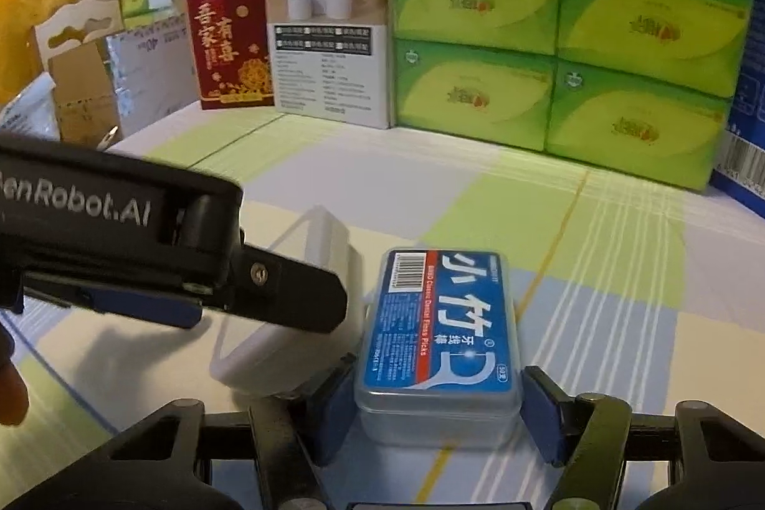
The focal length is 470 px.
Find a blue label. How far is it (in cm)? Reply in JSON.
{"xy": [441, 329], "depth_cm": 16.1}
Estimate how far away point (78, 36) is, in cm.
91.3
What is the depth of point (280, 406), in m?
0.093
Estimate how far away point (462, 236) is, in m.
0.262
